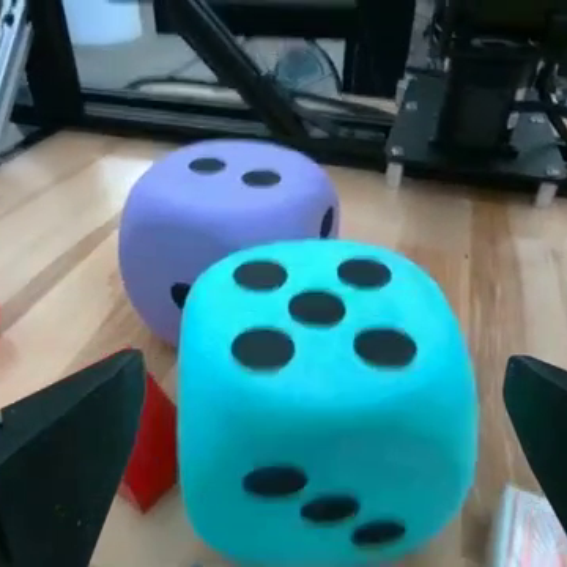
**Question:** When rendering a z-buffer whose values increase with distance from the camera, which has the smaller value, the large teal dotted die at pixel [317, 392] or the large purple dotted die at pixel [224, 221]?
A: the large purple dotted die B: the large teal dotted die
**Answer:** B

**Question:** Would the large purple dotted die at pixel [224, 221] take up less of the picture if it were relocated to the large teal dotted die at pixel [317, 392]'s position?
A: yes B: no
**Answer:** B

